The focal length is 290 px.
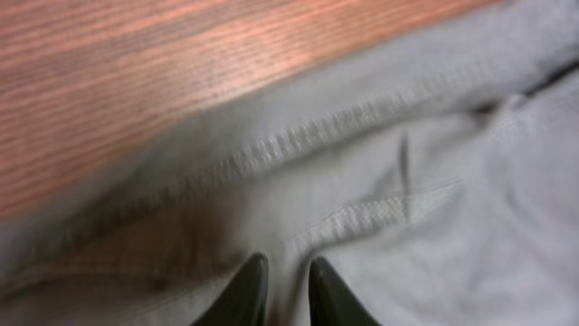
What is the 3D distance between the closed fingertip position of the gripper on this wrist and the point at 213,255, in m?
0.057

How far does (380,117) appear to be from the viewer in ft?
0.532

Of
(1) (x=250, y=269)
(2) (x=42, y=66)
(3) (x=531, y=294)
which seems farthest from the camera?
(3) (x=531, y=294)

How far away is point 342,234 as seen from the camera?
15.4 centimetres

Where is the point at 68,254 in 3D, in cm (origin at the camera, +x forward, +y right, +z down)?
(12.4, -9.5, 3.9)

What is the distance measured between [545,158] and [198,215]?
22.1 centimetres

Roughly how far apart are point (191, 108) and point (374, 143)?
9.6 centimetres

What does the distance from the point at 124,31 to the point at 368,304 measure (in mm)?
181

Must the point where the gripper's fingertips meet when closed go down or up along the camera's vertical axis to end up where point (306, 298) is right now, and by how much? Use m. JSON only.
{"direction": "down", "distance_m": 0.034}

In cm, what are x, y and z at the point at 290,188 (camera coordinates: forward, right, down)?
(14.9, 0.0, 1.3)

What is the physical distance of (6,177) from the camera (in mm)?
119

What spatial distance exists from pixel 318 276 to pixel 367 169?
9.3 cm

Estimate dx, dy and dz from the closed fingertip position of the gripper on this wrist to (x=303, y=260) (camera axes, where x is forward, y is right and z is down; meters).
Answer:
(0.052, 0.007, 0.015)

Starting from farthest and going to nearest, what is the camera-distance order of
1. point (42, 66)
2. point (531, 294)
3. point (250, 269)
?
point (531, 294) > point (42, 66) > point (250, 269)

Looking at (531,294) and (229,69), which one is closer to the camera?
(229,69)

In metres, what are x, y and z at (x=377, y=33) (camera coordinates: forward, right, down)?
(0.163, 0.048, -0.072)

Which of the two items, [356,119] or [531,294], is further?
[531,294]

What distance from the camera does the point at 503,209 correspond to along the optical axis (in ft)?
0.599

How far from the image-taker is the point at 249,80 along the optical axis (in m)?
0.145

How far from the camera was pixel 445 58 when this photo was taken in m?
0.174

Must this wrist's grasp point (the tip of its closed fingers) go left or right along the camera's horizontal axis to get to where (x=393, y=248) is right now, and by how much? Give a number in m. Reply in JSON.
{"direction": "right", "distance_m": 0.057}

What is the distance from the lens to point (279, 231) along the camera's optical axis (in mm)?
146

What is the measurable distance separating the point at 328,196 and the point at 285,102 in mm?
53

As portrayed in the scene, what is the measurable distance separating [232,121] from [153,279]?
3.17 inches

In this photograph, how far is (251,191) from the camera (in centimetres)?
14.5

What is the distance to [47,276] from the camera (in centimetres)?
12.2
